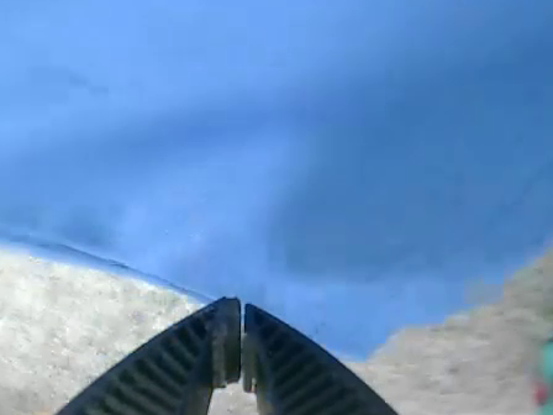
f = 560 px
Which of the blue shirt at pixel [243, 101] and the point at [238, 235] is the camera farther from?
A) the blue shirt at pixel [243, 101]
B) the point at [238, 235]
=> B
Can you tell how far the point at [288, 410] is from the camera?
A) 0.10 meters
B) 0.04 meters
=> A
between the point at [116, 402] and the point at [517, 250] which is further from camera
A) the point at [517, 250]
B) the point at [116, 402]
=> A
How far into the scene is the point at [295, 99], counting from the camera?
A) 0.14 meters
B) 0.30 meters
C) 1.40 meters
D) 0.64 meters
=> A
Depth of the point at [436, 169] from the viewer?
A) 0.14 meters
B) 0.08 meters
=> A
